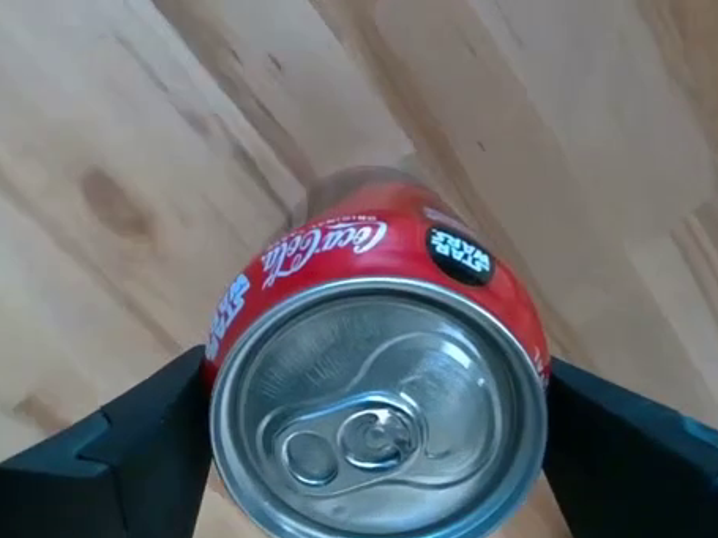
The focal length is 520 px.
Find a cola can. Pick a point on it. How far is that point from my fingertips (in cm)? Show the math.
Where the fingertips would meet: pixel (385, 373), depth ≈ 10.9 cm
Cola can: pixel (376, 347), depth ≈ 8.0 cm
Forward = object depth - fingertip depth = 8.0 - 10.9 = -2.9 cm
Right of the fingertips ≈ -0.4 cm
Down from the fingertips ≈ -0.9 cm
Distance = sqrt(forward^2 + right^2 + down^2) = sqrt((-2.9)^2 + (-0.4)^2 + (-0.9)^2) = 3.1 cm
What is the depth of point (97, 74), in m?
0.196
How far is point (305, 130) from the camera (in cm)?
20.0
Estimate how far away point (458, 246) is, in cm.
8.4
